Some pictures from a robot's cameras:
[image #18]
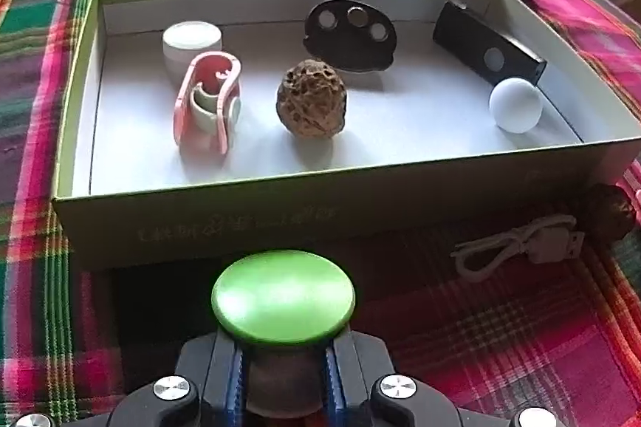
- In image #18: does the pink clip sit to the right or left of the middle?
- left
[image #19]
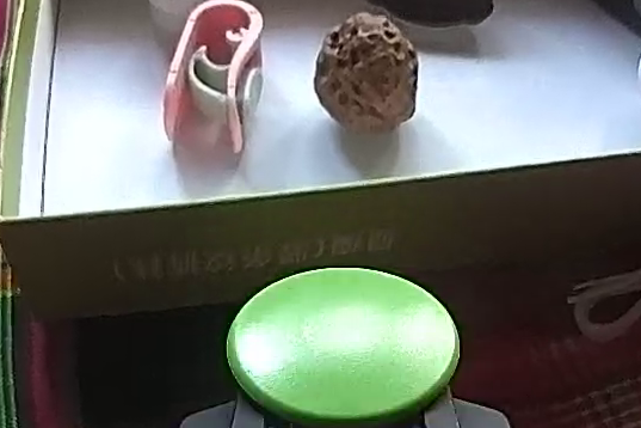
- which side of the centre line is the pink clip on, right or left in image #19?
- left
